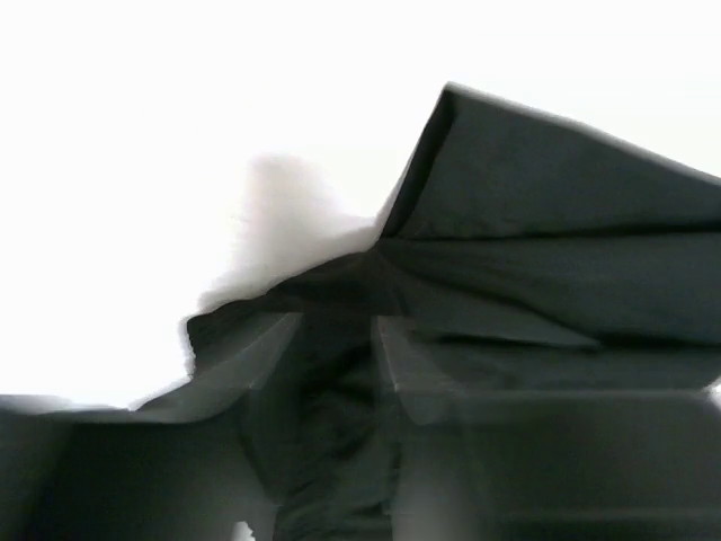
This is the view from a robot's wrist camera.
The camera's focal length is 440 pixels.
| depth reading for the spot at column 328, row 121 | 17.0 cm |
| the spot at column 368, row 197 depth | 19.0 cm |
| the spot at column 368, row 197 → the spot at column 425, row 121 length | 3.9 cm |
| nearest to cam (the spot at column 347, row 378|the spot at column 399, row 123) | the spot at column 399, row 123 |
